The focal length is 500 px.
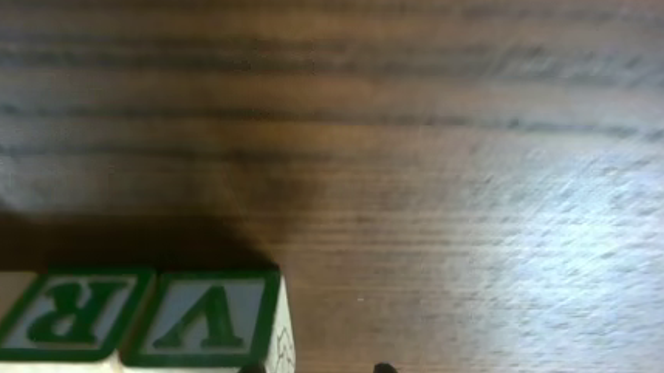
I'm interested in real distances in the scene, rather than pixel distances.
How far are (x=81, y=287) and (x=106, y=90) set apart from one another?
4.6cm

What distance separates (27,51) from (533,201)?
0.352 ft

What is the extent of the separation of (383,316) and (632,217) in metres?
0.06

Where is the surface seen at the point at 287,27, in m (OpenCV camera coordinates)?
(-0.008, -0.029, 0.093)

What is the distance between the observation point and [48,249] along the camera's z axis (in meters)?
0.12

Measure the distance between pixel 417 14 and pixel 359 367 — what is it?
0.301ft

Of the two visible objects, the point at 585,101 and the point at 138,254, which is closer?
the point at 585,101

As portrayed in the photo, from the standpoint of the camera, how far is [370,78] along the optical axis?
97 millimetres

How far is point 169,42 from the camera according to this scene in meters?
0.10

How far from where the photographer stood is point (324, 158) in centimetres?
10.5

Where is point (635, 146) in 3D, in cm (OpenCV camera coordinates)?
(6.0, -0.8, 10.2)

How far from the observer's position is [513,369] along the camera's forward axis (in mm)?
133

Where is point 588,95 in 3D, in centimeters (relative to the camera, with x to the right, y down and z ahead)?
(4.9, -1.7, 9.7)

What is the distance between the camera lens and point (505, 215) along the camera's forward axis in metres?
0.11

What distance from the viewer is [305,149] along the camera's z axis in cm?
10.4

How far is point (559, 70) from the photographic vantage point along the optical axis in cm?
9.5

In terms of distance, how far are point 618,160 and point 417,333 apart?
62 millimetres

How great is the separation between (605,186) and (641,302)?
0.04 metres

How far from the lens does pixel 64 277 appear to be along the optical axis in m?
0.12

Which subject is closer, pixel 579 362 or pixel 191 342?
pixel 191 342

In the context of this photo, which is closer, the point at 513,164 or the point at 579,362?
the point at 513,164
